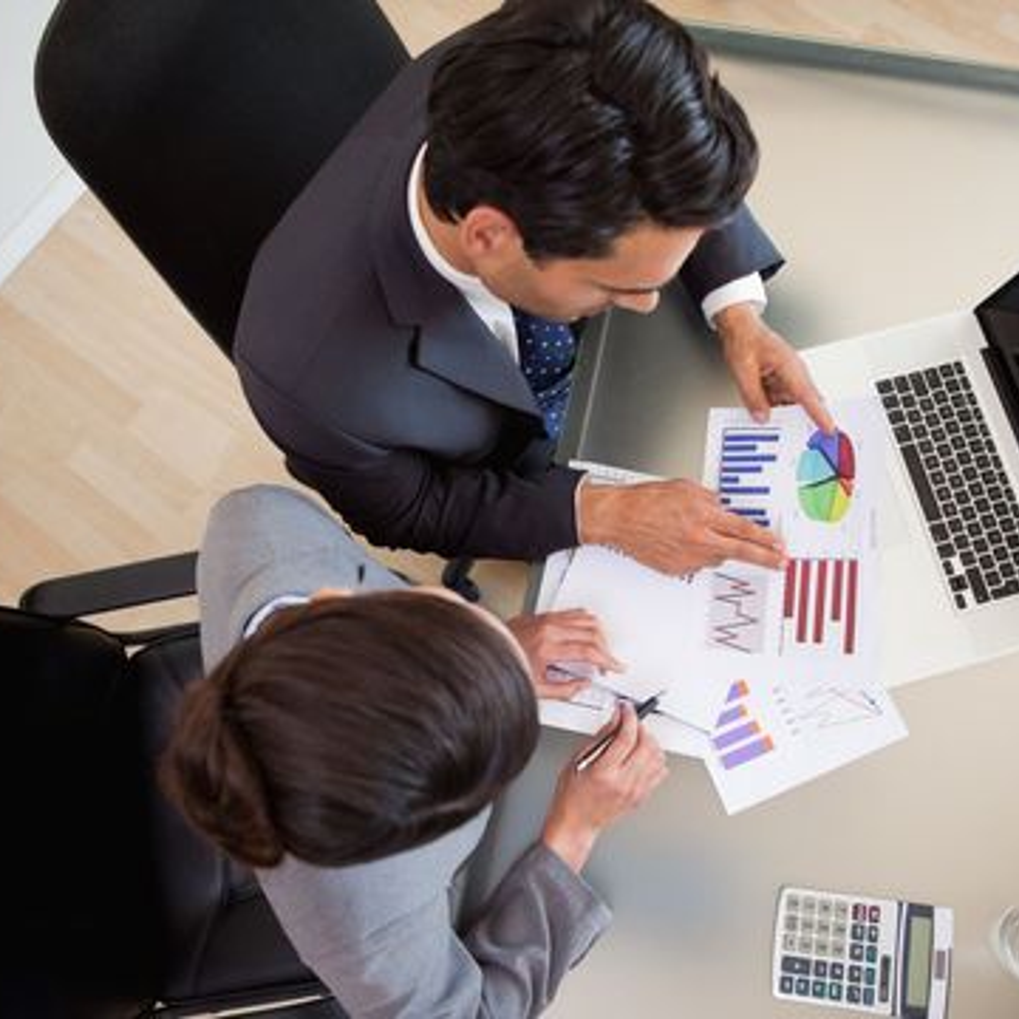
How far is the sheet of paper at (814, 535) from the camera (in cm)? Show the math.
Opposite edges: (793, 407), (788, 675)
Physical size: about 26.7 cm
Size in the image = sqrt((793 - 788)^2 + (675 - 407)^2) = 268 px
Focal length: about 1080 px
Depth = focal length * physical size / size in the image = 1080 * 26.7 / 268 = 107.6 cm
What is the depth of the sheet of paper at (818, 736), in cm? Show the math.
Opposite edges: (705, 766), (883, 686)
Physical size: about 18.2 cm
Size in the image = sqrt((883 - 705)^2 + (766 - 686)^2) = 195 px
Depth = focal length * physical size / size in the image = 1080 * 18.2 / 195 = 100.8 cm
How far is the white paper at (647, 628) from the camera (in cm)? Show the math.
Opposite edges: (575, 551), (708, 730)
Physical size: about 22.1 cm
Size in the image = sqrt((708 - 575)^2 + (730 - 551)^2) = 223 px
Depth = focal length * physical size / size in the image = 1080 * 22.1 / 223 = 107.0 cm
